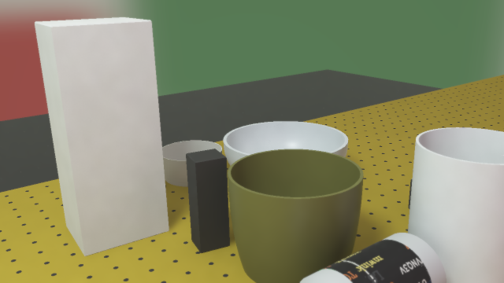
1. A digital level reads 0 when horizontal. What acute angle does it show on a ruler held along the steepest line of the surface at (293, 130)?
83 degrees
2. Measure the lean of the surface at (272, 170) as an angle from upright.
2 degrees
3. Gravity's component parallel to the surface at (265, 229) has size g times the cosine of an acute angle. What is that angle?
3 degrees
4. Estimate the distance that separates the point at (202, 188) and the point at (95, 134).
0.094 m
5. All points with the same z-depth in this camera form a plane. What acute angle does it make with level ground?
72 degrees
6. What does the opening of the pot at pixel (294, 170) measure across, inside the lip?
0.096 m
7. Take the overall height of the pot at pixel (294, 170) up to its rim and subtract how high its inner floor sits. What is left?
0.076 m
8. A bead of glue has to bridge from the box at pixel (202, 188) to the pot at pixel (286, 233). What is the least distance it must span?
0.008 m
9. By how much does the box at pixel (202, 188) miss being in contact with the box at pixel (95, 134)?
0.029 m
